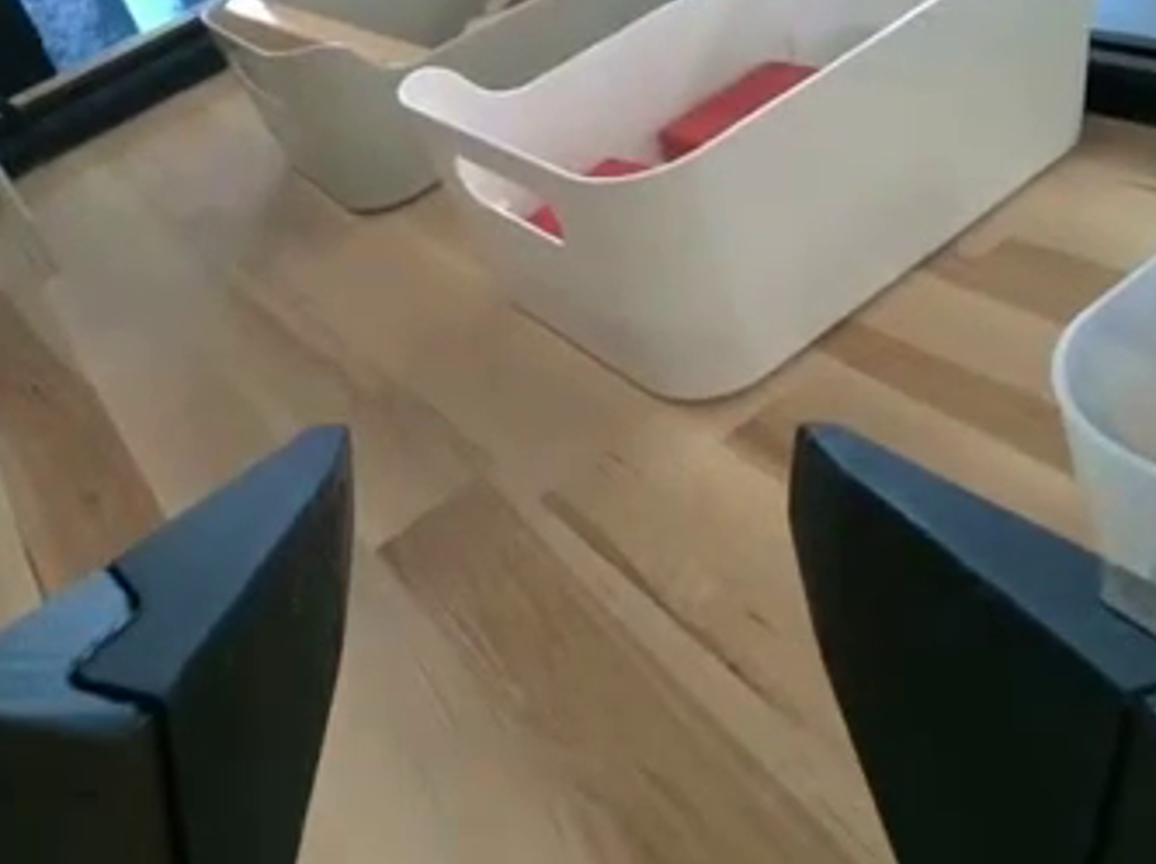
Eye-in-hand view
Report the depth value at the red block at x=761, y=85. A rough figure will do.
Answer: 45 cm
